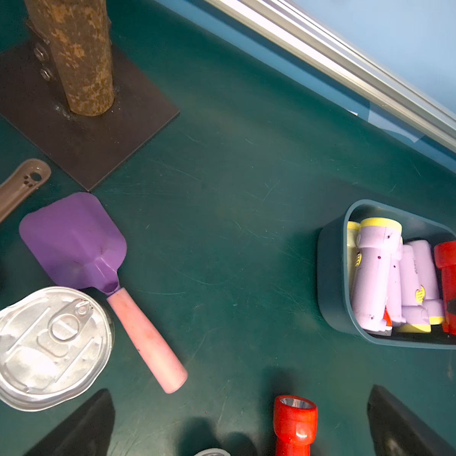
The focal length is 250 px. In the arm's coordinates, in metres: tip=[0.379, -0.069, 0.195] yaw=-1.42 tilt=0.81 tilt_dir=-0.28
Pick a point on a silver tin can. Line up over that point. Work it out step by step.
Silver tin can: pixel (45, 346)
Where the gripper would land: (167, 339)
Error right in the picture ≈ -0.090 m
Error up in the picture ≈ 0.004 m
Picture right, in the arm's axes = (cos(yaw), sin(yaw)) = (cos(-1.42), sin(-1.42)) = (0.150, -0.989)
Picture up, in the arm's axes = (-sin(yaw), cos(yaw)) = (0.989, 0.150)
Move = error right * picture right + error up * picture up = -0.090 * (0.150, -0.989) + 0.004 * (0.989, 0.150) = (-0.010, 0.090) m
New position = tip + move = (0.379, -0.069) + (-0.010, 0.090) = (0.369, 0.021) m
Length of the move = sqrt((-0.010)^2 + 0.090^2) = 0.091 m
Lined up to begin with (within 0.02 m)? 0.091 >= 0.02, so no
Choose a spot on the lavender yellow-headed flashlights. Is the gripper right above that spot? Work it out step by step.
Lavender yellow-headed flashlights: pixel (372, 272)
Where the gripper would land: (167, 339)
Error right in the picture ≈ 0.213 m
Error up in the picture ≈ 0.066 m
Picture right, in the arm's axes = (cos(yaw), sin(yaw)) = (cos(-1.42), sin(-1.42)) = (0.150, -0.989)
Picture up, in the arm's axes = (-sin(yaw), cos(yaw)) = (0.989, 0.150)
Move = error right * picture right + error up * picture up = 0.213 * (0.150, -0.989) + 0.066 * (0.989, 0.150) = (0.097, -0.201) m
New position = tip + move = (0.379, -0.069) + (0.097, -0.201) = (0.476, -0.270) m
Length of the move = sqrt(0.097^2 + (-0.201)^2) = 0.223 m
Lined up (within 0.02 m)? 0.223 >= 0.02, so no
